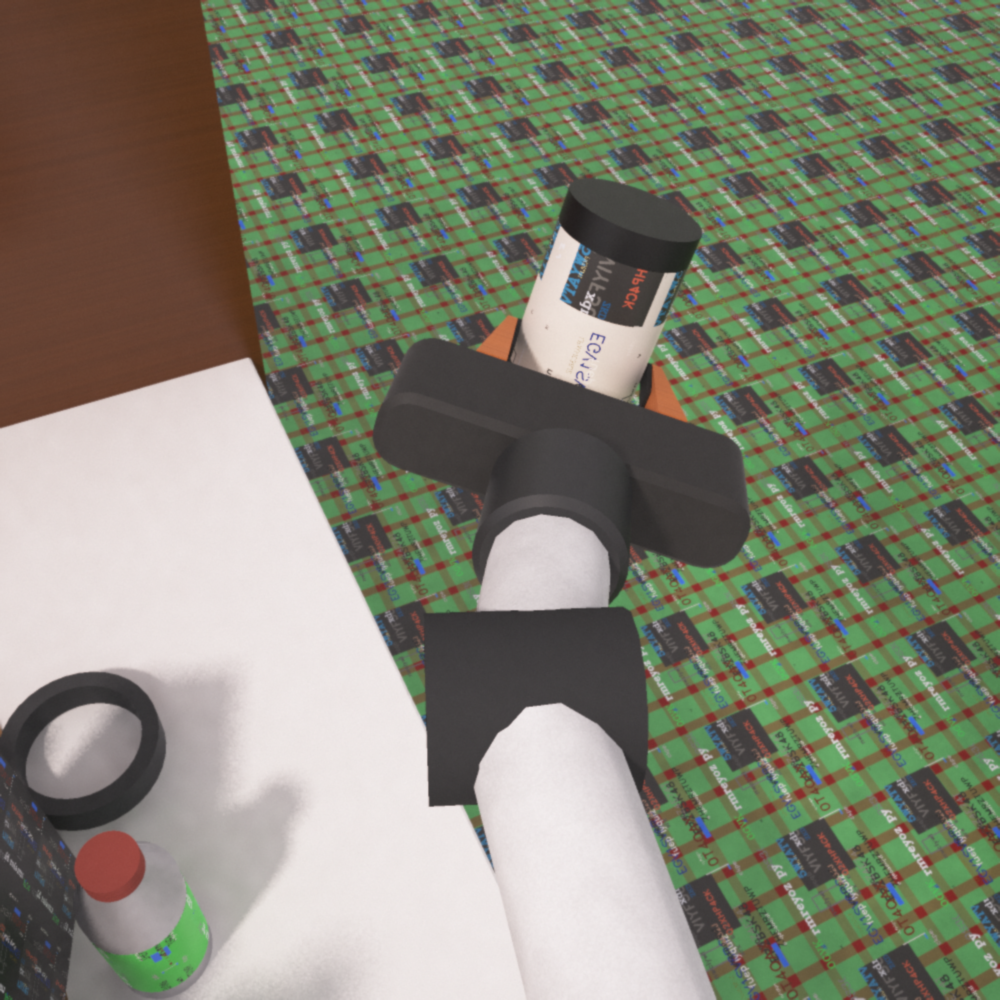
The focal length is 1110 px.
Between the spot at pixel 661,722 and the bottle at pixel 606,286, the one closer to the camera is the bottle at pixel 606,286.
Of the spot at pixel 112,903 and the spot at pixel 736,259, the one farther from the camera is the spot at pixel 736,259.
The distance between the lens and the spot at pixel 398,417 is 16.6 in.
The estimated depth of the spot at pixel 31,375 from the camera is 33.3 in.
The camera sees the spot at pixel 667,573 at a depth of 74.8 in.
The picture puts the spot at pixel 75,842 at a depth of 26.4 in.
